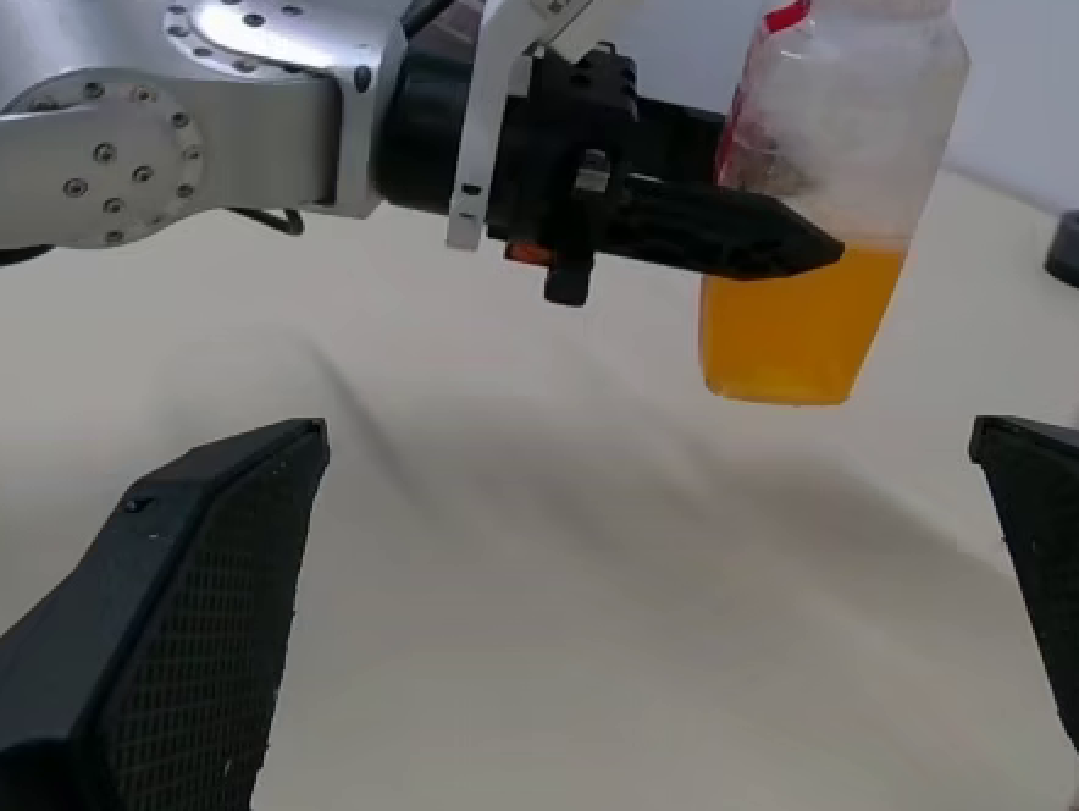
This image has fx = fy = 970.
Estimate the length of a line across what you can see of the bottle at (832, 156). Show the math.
Real size ≈ 6.4 cm
Opposite edges: (729, 125), (930, 186)
Size in pixels = √((930 - 729)² + (186 - 125)²) = 210 px
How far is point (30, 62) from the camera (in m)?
0.235
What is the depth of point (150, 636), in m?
0.063
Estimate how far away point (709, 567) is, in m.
0.329
